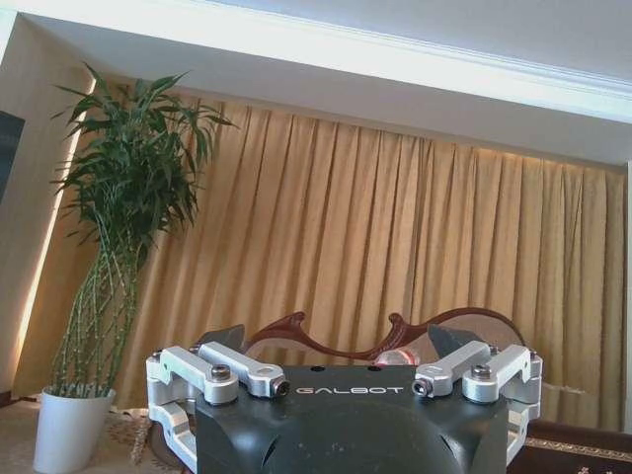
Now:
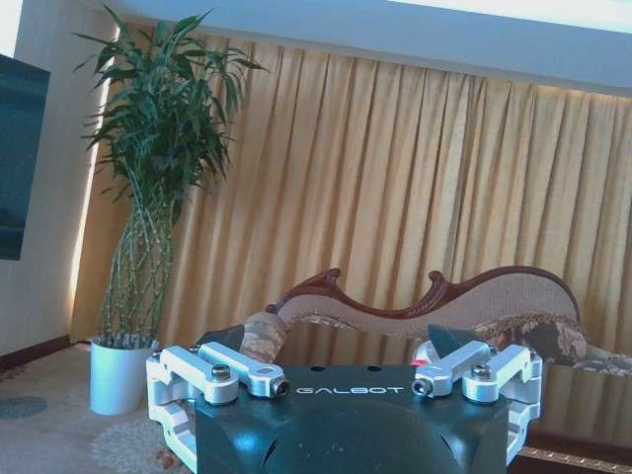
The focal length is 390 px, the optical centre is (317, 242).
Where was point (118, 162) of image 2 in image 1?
[87, 206]
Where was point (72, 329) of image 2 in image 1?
[15, 384]
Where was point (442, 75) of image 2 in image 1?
[395, 137]
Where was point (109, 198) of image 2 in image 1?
[73, 243]
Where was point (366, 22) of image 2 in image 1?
[328, 88]
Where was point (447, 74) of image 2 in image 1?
[400, 136]
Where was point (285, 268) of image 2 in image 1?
[250, 314]
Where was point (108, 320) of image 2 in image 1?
[63, 367]
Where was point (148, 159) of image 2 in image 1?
[118, 204]
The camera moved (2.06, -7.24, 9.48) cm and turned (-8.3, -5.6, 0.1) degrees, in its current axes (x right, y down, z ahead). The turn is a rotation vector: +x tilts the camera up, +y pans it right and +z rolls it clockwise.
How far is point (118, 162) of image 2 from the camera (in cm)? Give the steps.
Match in image 1: (87, 206)
Lens distortion: small
Corrected for the turn = (87, 206) rotated by (8.3, 5.6, -0.1) degrees = (131, 152)
Parallax in x = 131 - 118 = 13 px
Pixels from centre = 131 - 317 = -186 px
Depth = (focal length * move right - pixels from centre * move ahead) / parallax = (390 * 2.06 - (-186) * 9.48) / 13 = (803.4 - (-1763.28)) / 13 = 2566.68 / 13 = 197.4 cm
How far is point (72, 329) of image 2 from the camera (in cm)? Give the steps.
Match in image 1: (15, 384)
Lens distortion: small
Corrected for the turn = (15, 384) rotated by (8.3, 5.6, -0.1) degrees = (82, 316)
Parallax in y = 316 - 329 = -13 px
Pixels from centre = 316 - 242 = 74 px
Depth = (focal length * move down - pixels from centre * move ahead) / parallax = (390 * (-7.24) - 74 * 9.48) / (-13) = (-2823.6 - 701.52) / (-13) = -3525.12 / (-13) = 271.2 cm
